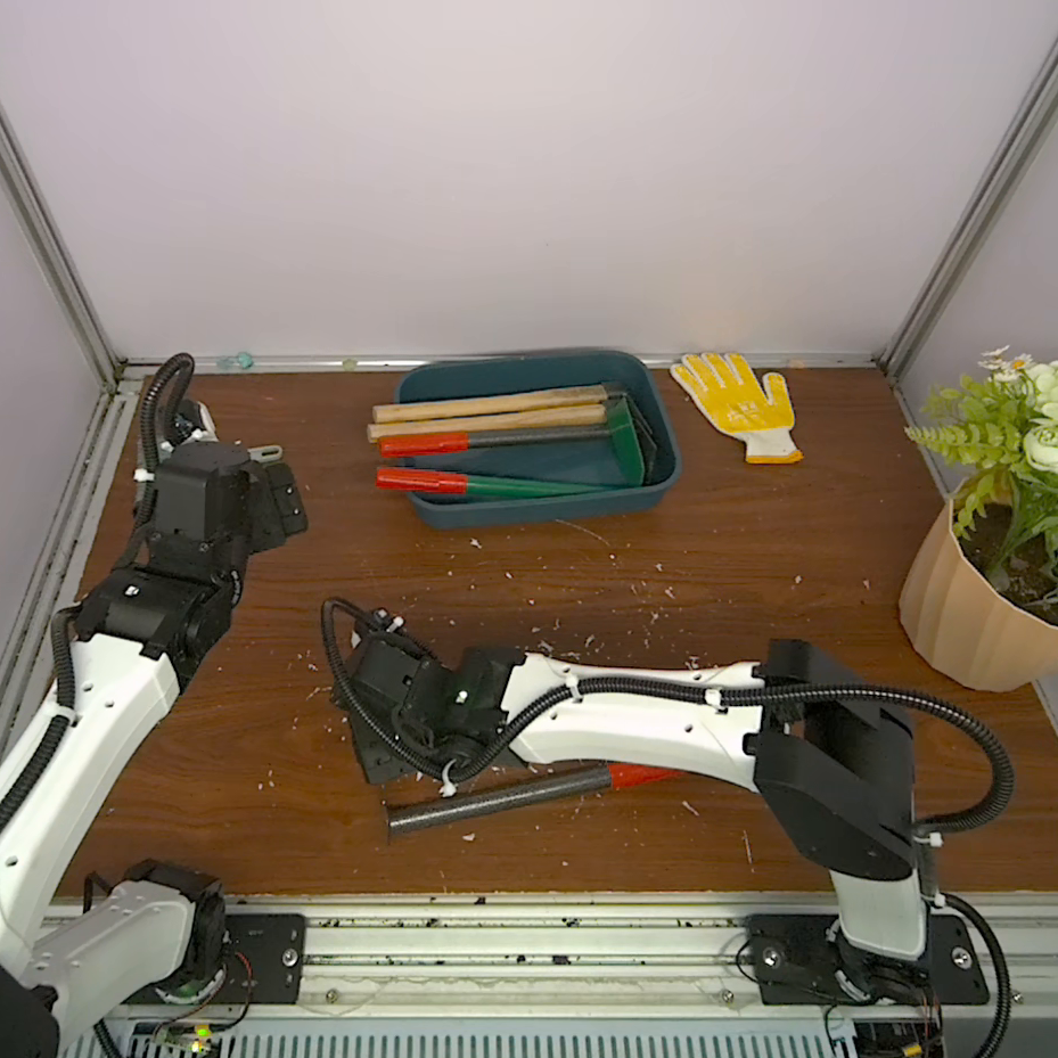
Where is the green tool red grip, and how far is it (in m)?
(628, 456), 1.053 m
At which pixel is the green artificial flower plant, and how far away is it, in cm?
(1056, 477), 73.8 cm
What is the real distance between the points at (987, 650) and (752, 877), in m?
0.330
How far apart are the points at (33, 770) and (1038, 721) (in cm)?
99.0
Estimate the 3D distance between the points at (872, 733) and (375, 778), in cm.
41.1
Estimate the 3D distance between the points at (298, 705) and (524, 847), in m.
0.281
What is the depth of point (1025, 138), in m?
0.951
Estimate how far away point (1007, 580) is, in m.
0.867
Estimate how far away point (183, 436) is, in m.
0.656
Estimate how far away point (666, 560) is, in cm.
102.4
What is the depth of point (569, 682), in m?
0.543
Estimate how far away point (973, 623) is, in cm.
80.9
